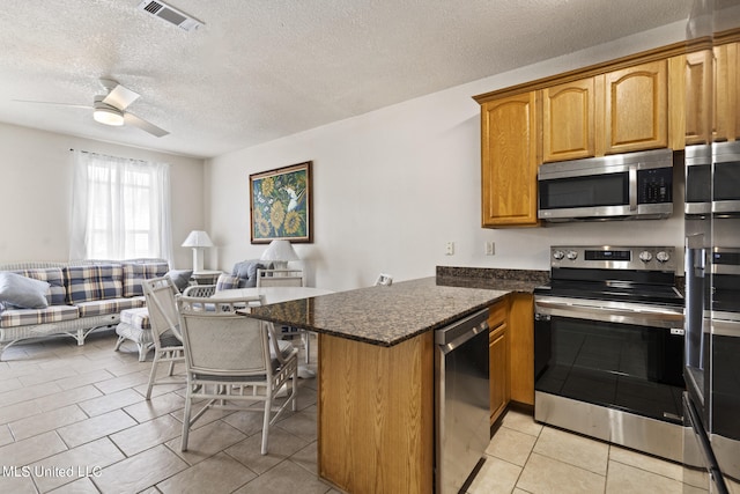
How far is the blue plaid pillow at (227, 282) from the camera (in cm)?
452.7
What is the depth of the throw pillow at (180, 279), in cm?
475.8
